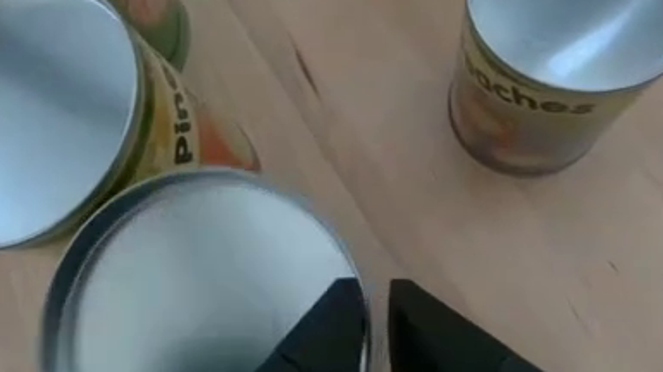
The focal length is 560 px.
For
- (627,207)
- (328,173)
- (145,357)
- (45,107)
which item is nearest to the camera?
(145,357)

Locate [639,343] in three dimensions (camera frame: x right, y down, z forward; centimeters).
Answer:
(12.5, 6.4, 22.4)

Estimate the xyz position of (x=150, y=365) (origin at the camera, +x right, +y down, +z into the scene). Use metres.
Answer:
(-0.037, 0.037, 0.112)

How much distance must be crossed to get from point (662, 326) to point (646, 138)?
0.261ft

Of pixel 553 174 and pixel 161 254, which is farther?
pixel 553 174

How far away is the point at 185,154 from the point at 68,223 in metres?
0.037

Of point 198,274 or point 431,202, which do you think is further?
point 431,202

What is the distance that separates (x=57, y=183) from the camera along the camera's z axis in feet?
0.414

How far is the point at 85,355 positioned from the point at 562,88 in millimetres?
139

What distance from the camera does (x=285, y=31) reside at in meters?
0.284

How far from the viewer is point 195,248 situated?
117 millimetres

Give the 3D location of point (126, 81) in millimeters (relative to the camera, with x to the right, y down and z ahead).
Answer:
(-47, -24, 130)

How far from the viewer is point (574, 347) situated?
228mm

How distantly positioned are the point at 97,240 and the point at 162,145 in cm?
2.9

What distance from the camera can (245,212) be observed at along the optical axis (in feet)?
0.389

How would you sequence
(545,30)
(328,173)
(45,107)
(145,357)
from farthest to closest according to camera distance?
(328,173) > (545,30) > (45,107) > (145,357)

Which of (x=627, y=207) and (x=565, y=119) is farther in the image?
(x=627, y=207)

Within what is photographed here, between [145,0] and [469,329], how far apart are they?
172 millimetres

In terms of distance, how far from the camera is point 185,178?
4.75 inches

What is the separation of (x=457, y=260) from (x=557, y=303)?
0.146ft

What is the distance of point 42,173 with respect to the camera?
12.8 centimetres

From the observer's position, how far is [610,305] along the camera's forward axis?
0.229 metres

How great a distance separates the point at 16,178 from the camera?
0.129 meters
